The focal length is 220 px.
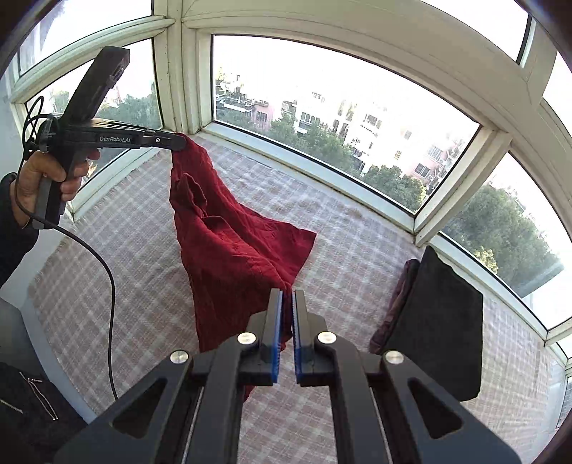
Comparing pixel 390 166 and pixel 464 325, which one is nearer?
pixel 464 325

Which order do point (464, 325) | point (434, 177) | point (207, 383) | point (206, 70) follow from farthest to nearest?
point (206, 70)
point (434, 177)
point (464, 325)
point (207, 383)

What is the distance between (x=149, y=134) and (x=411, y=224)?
53.6cm

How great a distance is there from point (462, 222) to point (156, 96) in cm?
86.9

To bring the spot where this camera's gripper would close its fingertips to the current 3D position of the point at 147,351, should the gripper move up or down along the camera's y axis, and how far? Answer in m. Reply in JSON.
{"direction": "down", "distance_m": 0.144}

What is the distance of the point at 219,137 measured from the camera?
0.567 metres

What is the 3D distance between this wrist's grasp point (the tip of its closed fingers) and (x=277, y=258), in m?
0.239

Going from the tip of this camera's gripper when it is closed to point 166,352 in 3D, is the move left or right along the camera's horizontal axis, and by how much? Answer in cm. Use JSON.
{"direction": "left", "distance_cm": 18.9}

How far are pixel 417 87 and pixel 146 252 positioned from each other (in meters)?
0.592

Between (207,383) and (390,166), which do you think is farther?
(390,166)

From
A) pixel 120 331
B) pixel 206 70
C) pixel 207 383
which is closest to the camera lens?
pixel 207 383

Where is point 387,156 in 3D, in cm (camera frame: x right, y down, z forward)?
(21.8, -17.7, 41.8)

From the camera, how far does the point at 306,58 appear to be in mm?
338

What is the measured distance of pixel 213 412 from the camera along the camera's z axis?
0.132 ft

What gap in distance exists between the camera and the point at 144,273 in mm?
332

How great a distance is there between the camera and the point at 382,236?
1.500ft

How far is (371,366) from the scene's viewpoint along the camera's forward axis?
0.205 feet

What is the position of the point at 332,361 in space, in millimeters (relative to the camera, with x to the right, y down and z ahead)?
(15, 42, 66)

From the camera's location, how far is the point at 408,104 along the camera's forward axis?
311mm

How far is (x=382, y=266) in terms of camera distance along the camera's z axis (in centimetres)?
41.4

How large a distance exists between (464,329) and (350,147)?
0.457 metres

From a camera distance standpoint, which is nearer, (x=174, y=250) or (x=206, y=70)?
(x=174, y=250)

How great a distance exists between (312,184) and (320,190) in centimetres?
2.6

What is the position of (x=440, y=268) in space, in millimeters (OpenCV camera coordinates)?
(299, 59, 352)

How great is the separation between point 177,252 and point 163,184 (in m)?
0.195

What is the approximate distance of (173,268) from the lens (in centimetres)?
34.8

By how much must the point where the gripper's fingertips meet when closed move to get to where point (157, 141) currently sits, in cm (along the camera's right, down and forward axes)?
(-13.6, -13.7, 5.5)
